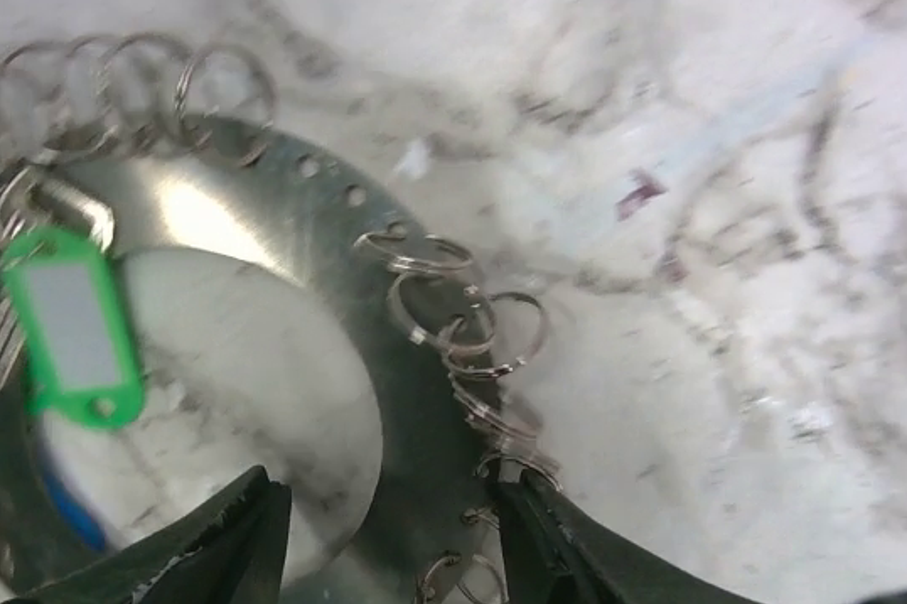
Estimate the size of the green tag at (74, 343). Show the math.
Actual size ≈ 4.7 cm
Opposite edges: (47, 227), (95, 427)
Size in pixels = √((95 − 47)² + (427 − 227)²) = 206 px
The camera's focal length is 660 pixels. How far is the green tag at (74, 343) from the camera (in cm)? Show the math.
Depth = focal length × actual size ÷ size in pixels = 660 × 4.7 ÷ 206 = 15.1 cm
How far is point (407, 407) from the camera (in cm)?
14.9
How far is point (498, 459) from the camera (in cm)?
15.0
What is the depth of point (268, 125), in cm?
13.6
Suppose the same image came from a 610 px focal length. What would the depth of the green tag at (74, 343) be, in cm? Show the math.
Depth = focal length × actual size ÷ size in pixels = 610 × 4.7 ÷ 206 = 13.9 cm
